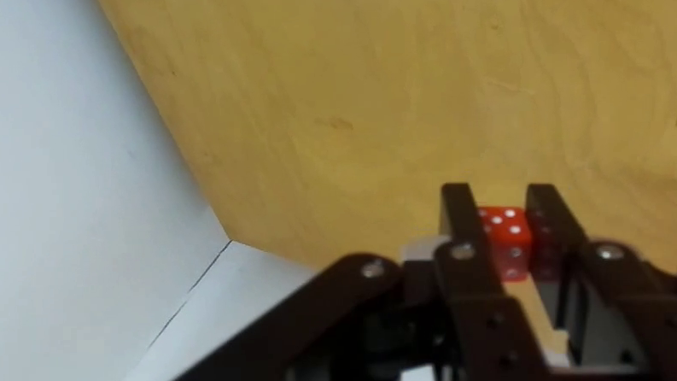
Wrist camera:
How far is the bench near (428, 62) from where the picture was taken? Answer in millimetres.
314 mm
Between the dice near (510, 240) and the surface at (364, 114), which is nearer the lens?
The dice near (510, 240)
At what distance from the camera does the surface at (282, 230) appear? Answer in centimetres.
54.1 cm
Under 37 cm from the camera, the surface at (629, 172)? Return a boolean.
True
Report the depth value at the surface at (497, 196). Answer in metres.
0.362 m
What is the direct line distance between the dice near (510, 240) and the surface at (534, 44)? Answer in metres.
0.152 m
